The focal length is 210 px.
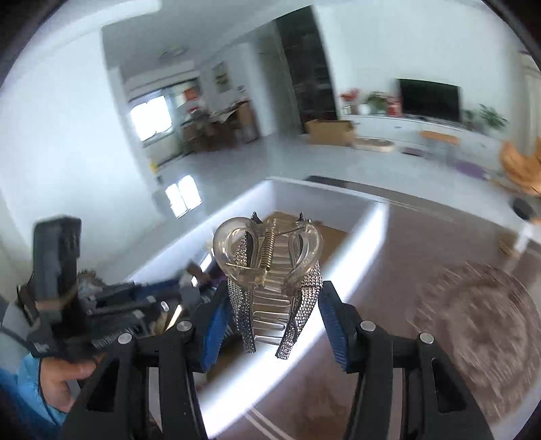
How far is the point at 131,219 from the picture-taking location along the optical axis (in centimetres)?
175.7

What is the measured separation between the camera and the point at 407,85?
1.72 meters

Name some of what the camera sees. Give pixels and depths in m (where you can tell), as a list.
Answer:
- cardboard box [330,132]: 2.553 m
- round patterned mat [473,322]
- TV [429,98]

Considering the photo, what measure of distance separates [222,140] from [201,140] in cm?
72.2

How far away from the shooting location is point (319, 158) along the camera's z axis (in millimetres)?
2406

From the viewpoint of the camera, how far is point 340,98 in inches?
98.78

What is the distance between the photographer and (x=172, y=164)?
457.3cm

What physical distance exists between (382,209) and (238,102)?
4.32 meters

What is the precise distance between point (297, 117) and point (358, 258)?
141.60 inches

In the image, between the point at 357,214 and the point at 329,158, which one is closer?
the point at 357,214

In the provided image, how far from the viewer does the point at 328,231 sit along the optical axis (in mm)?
468

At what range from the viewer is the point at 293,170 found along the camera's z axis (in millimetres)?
2317

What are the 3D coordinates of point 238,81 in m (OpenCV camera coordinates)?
(-0.694, -2.966, 3.328)

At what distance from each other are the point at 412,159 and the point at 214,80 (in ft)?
14.28

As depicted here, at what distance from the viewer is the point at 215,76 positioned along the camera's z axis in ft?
11.89

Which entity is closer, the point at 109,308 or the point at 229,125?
the point at 109,308

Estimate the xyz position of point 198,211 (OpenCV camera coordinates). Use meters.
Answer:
(-0.789, -0.200, 2.094)

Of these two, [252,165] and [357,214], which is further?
[252,165]
